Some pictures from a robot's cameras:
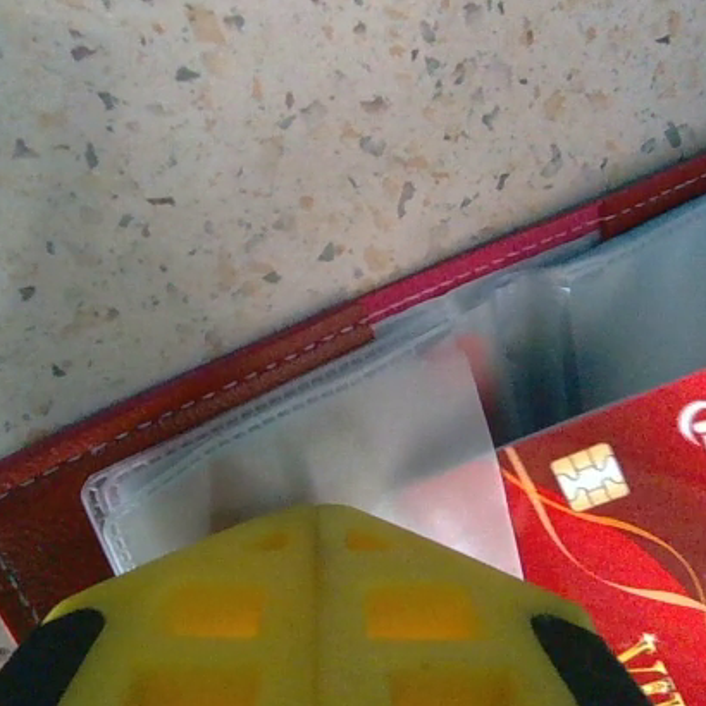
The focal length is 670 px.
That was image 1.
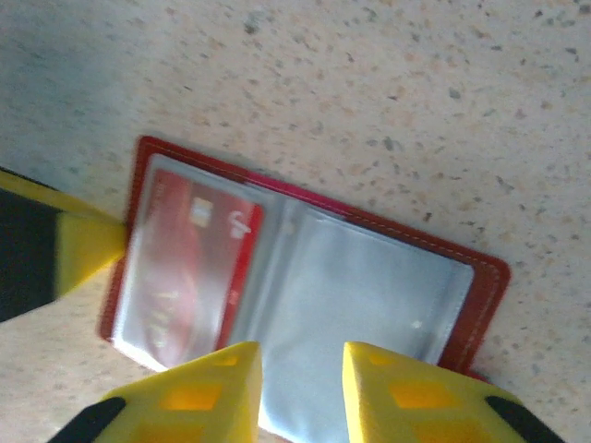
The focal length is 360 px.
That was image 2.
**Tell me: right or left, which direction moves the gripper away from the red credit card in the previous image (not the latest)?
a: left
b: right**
a

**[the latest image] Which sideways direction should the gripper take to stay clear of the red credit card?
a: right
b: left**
a

